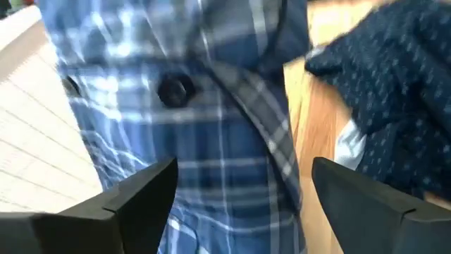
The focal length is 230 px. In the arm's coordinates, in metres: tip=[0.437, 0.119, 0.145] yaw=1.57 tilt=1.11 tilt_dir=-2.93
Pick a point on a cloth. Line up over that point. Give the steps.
Cloth: at (384, 63)
Going straight down, the gripper lands at: (251, 173)
Error right in the image ≈ 0.135 m
Error up in the image ≈ 0.166 m
Image right, in the arm's axes = (cos(yaw), sin(yaw)) = (cos(1.57), sin(1.57)) = (0.001, 1.000)
Image up, in the arm's axes = (-sin(yaw), cos(yaw)) = (-1.000, 0.001)
Move = error right * image right + error up * image up = 0.135 * (0.001, 1.000) + 0.166 * (-1.000, 0.001) = (-0.166, 0.135) m
Target = tip + move = (0.437, 0.119) + (-0.166, 0.135) = (0.271, 0.254) m
Distance to move = sqrt((-0.166)^2 + 0.135^2) = 0.214 m
Lined up already (within 0.02 m)? 0.214 >= 0.02, so no
